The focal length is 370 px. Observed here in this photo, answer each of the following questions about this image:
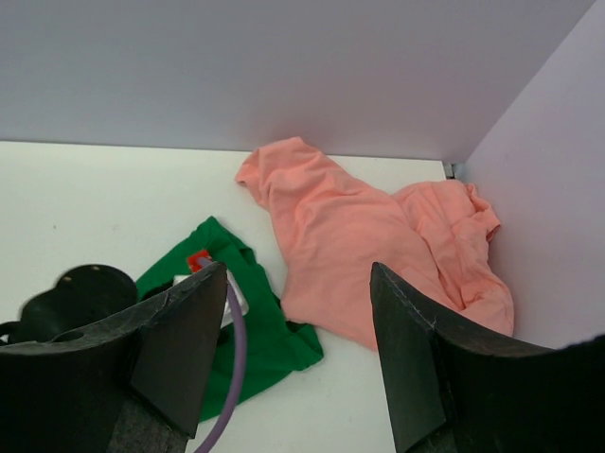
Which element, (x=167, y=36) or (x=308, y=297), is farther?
(x=308, y=297)

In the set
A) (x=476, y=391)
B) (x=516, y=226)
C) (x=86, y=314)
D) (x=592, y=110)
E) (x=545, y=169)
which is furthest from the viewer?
(x=516, y=226)

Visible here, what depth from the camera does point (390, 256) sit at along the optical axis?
0.537 metres

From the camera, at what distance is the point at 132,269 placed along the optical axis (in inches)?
20.25

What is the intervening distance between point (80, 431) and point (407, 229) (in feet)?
1.689

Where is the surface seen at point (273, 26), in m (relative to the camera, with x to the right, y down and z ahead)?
(-0.033, -0.222, 0.412)

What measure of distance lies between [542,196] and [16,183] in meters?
0.734

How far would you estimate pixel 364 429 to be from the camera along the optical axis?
1.493 ft

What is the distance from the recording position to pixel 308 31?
0.418 metres

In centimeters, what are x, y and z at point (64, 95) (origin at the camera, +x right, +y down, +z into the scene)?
(-31.9, -17.5, 50.0)

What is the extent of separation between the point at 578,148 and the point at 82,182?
0.662m

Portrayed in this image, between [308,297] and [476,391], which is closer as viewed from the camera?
[476,391]

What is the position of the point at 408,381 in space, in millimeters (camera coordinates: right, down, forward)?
(26, 38, 90)

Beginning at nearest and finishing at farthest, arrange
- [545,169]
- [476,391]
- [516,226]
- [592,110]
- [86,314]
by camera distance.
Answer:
1. [476,391]
2. [86,314]
3. [592,110]
4. [545,169]
5. [516,226]

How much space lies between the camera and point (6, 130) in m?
0.563

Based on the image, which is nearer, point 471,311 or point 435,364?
point 435,364

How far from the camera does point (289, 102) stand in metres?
0.519

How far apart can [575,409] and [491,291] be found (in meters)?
0.511

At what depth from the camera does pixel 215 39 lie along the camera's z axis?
425 mm

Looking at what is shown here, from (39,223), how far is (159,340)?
560 millimetres

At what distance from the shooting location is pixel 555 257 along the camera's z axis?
44.4 centimetres

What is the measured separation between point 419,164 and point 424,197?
9.7cm

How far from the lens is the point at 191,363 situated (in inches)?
4.20
